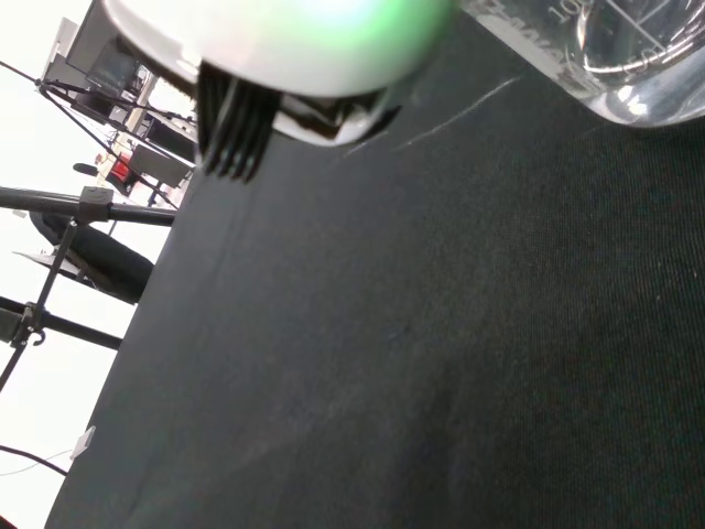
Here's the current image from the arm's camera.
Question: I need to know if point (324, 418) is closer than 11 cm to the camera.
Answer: No.

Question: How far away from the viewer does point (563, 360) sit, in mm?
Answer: 132 mm.

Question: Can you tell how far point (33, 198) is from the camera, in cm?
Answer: 75.0 cm.

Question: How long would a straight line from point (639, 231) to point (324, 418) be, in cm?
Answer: 11.4 cm.

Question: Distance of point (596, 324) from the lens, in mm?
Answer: 129 mm.

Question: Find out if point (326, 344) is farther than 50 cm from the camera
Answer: No.

